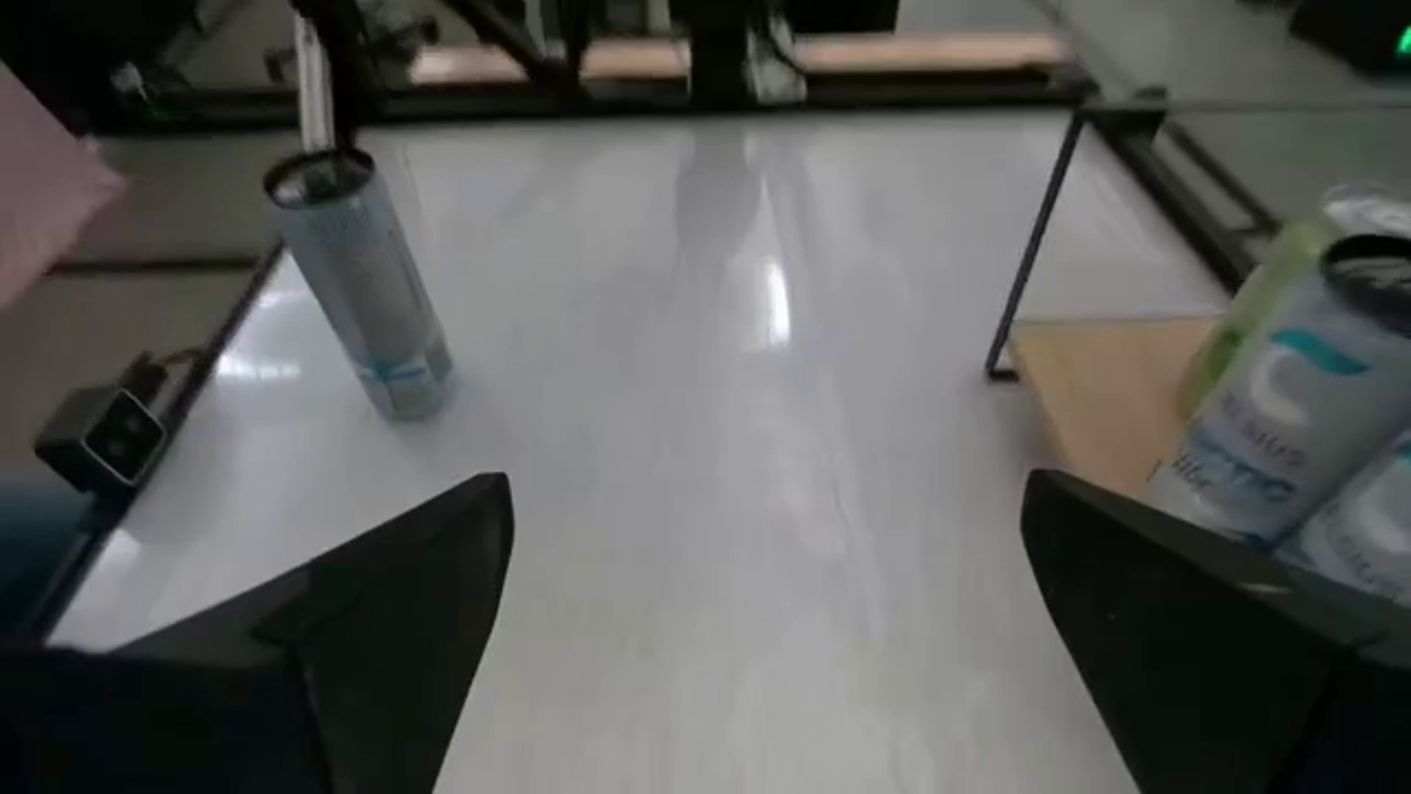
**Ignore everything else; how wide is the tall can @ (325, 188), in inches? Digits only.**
2

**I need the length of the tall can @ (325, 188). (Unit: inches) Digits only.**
6

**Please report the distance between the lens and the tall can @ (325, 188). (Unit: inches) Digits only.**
14

